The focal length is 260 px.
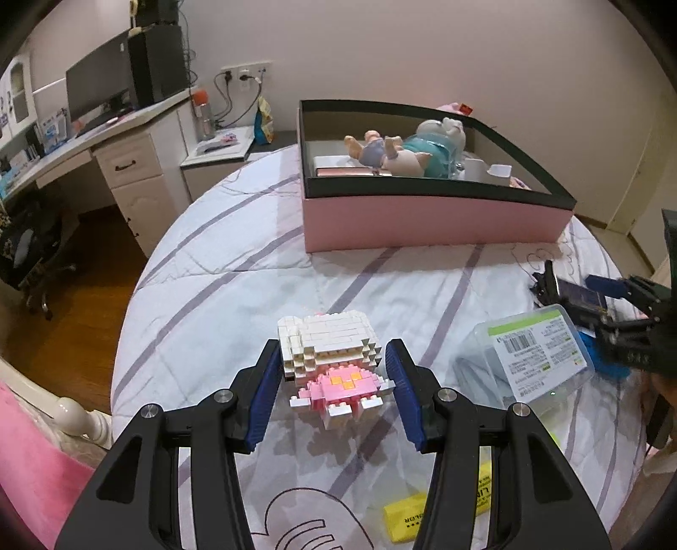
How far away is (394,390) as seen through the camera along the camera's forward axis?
0.10 metres

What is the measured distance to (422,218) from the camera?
0.568 ft

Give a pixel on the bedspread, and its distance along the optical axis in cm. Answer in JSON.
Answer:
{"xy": [236, 270], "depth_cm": 16.8}

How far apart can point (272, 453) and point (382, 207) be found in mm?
154

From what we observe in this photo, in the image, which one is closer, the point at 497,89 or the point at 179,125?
the point at 179,125

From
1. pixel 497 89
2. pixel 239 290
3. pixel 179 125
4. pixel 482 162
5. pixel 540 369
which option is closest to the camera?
pixel 540 369

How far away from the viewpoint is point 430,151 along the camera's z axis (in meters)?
0.21

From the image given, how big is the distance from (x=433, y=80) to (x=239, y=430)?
148.2 cm

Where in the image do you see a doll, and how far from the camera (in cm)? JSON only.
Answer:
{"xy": [380, 149], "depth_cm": 20.8}

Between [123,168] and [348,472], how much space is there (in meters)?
1.12

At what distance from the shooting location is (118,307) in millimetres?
932

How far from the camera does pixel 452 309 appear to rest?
0.508 feet

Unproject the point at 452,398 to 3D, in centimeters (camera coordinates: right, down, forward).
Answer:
(3.8, 3.8, 7.1)

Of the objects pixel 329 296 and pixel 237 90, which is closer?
pixel 329 296

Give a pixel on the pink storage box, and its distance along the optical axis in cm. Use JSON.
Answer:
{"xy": [427, 212], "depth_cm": 16.9}

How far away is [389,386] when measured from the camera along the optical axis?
9.4 cm

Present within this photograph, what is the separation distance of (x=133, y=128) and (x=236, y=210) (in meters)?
0.85

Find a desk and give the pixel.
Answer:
[106,139]

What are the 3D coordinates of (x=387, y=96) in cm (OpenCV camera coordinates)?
(27.7, -90.8, 105.1)

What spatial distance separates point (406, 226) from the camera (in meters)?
0.18

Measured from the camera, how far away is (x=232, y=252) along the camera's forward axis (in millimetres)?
178
